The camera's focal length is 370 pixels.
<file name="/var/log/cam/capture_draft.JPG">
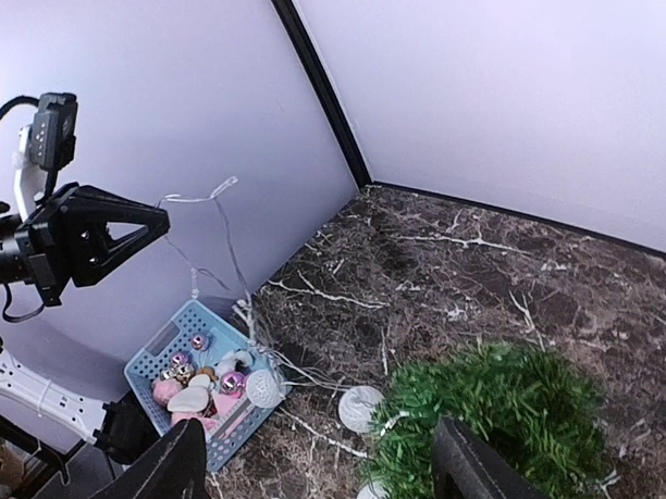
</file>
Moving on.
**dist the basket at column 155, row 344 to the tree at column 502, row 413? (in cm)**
66.0 cm

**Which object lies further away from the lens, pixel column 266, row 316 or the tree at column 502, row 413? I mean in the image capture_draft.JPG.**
pixel column 266, row 316

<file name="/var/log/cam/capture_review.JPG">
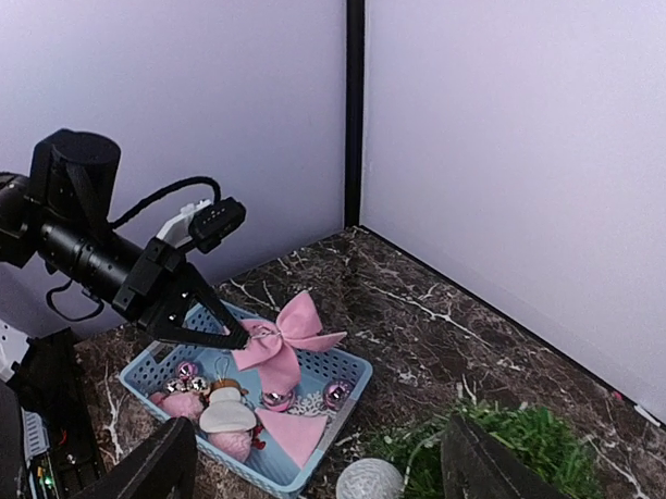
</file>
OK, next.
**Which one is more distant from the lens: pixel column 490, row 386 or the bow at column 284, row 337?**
pixel column 490, row 386

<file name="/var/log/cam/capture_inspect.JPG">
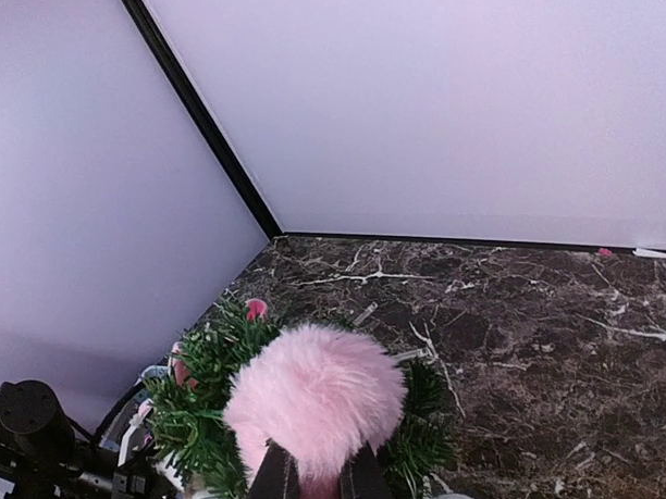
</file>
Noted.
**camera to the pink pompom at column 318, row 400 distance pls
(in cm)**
7.9 cm

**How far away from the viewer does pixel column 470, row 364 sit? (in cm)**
41.1 cm

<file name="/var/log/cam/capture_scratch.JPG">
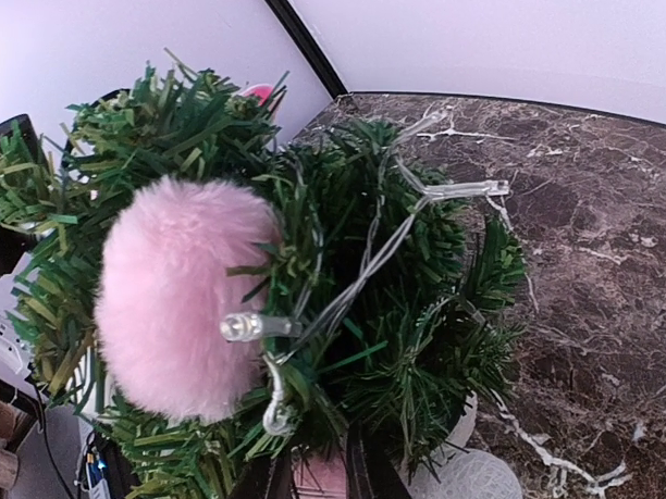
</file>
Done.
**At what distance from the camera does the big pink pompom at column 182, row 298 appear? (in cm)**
7.5 cm

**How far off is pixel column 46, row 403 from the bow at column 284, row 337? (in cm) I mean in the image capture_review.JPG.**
37.3 cm

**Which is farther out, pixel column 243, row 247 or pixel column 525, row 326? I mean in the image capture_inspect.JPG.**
pixel column 243, row 247

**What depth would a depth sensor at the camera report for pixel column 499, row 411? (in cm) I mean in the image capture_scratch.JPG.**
24.5 cm

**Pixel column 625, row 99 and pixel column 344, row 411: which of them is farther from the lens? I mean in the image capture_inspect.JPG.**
pixel column 625, row 99

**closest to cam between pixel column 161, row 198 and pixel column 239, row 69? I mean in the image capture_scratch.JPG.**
pixel column 161, row 198

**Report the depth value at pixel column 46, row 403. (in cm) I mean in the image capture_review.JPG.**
37.1 cm

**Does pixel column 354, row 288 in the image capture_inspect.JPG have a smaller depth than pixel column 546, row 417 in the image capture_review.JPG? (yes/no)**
no

